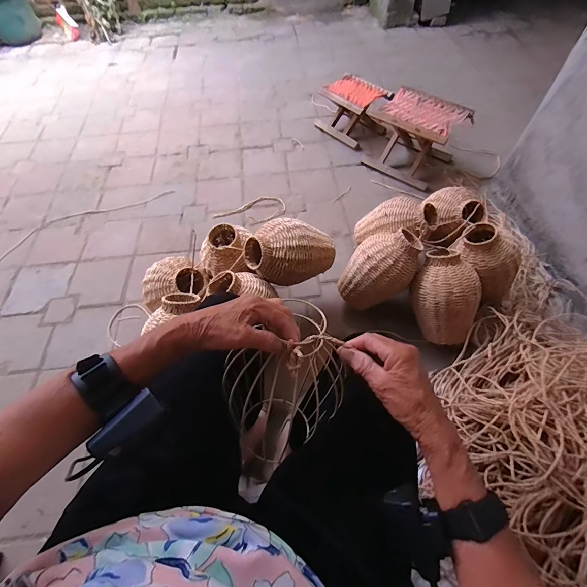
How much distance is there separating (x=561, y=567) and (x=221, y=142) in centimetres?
180.8

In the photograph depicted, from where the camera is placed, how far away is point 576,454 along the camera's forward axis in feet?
1.97

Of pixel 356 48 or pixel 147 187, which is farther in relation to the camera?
pixel 356 48

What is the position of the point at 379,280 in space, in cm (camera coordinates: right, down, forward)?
(23.6, -3.7, 85.4)

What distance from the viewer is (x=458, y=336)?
0.88m

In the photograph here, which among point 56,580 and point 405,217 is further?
point 405,217

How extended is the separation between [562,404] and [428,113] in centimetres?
112.1

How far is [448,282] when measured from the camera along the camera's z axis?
80.9cm

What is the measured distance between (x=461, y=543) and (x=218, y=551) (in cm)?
20.9

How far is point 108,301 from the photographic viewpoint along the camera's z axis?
3.420 ft

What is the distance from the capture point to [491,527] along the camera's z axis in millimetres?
263

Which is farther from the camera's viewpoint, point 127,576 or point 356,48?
point 356,48

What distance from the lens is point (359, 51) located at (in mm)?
2111

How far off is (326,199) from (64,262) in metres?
1.04

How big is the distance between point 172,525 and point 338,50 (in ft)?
8.75

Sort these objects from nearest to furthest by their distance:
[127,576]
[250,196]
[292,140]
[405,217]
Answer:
[127,576]
[405,217]
[250,196]
[292,140]

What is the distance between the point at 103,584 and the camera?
21.2 cm

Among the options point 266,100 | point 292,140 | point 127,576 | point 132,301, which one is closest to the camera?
point 127,576

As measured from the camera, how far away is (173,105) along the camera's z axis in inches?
68.81

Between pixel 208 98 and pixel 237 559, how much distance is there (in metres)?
2.09

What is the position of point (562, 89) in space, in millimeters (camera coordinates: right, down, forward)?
(849, -644, 984)

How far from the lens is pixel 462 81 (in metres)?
1.88

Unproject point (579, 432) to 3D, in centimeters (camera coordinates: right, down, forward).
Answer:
(57.2, 27.9, 62.3)
